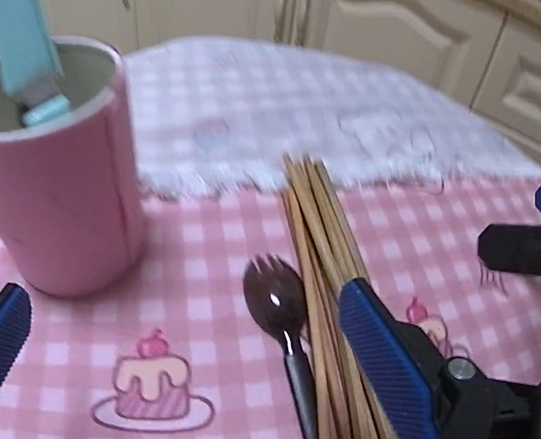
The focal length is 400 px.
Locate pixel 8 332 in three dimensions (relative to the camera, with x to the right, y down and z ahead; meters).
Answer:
(-0.067, 0.033, 0.086)

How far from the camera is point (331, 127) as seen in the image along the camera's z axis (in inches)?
12.23

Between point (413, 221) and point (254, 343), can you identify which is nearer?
point (254, 343)

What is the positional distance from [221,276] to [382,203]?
12.5 cm

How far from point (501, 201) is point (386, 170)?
11.1cm

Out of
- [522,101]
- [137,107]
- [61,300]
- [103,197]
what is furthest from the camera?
[522,101]

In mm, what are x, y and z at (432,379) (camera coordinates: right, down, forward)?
(37, 35, 79)

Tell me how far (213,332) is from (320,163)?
14.0cm

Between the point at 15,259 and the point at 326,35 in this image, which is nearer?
the point at 15,259

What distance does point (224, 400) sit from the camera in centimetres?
17.3

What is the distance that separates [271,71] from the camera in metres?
0.352

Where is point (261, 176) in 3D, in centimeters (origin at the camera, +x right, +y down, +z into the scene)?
(-0.6, -2.8, 26.2)

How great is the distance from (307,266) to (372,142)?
0.134 meters

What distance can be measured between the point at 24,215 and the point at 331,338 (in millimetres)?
155

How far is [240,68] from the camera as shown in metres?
0.348

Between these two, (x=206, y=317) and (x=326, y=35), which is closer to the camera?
(x=206, y=317)

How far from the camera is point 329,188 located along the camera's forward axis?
262mm

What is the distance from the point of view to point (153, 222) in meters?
0.231

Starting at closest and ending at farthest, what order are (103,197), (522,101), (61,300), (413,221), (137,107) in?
(103,197)
(61,300)
(413,221)
(137,107)
(522,101)

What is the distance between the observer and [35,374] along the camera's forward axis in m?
0.159

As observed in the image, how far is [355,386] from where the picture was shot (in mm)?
177

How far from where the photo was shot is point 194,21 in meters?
0.822

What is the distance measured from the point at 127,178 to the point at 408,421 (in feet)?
0.474
